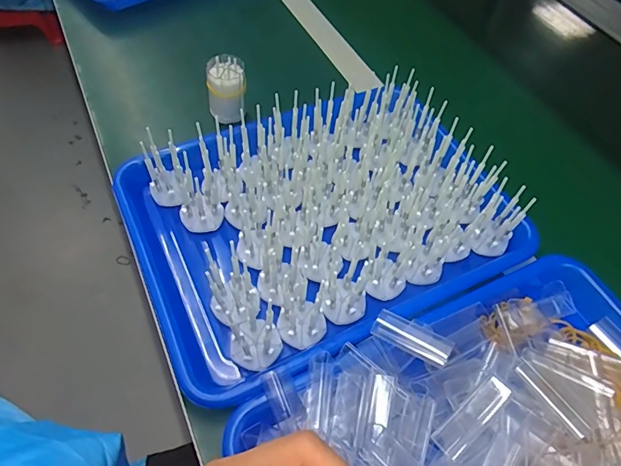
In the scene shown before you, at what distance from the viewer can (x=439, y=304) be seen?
0.350 m

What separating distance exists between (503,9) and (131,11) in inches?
49.37

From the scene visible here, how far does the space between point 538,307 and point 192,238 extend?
0.305 m

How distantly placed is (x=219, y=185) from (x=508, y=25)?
143.8 centimetres

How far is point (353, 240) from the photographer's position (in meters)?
0.388

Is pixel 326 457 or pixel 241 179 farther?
pixel 241 179

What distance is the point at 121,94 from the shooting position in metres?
0.524

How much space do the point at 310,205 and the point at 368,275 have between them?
3.41 inches

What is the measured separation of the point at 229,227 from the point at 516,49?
4.960 ft

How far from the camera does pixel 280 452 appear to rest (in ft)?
0.605

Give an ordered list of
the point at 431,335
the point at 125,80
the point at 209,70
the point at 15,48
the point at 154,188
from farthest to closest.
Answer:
the point at 15,48 > the point at 125,80 > the point at 209,70 > the point at 154,188 > the point at 431,335

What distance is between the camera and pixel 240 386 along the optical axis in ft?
0.996

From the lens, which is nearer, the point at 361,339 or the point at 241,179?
the point at 361,339

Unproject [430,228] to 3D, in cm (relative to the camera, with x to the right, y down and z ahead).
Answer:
(11.1, -0.4, 40.3)

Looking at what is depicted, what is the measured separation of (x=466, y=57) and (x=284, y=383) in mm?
1453

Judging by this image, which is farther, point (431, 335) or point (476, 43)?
point (476, 43)

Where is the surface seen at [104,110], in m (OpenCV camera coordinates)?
(-0.241, -0.142, 0.506)

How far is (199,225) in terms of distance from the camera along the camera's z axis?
0.395 m

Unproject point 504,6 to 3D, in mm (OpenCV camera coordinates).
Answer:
(623, -729, 1400)

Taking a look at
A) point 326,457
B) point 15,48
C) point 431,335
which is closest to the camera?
point 326,457

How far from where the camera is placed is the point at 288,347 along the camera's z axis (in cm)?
34.3

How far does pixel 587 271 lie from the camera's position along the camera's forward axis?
14.42 inches

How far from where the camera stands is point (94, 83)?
0.527 meters
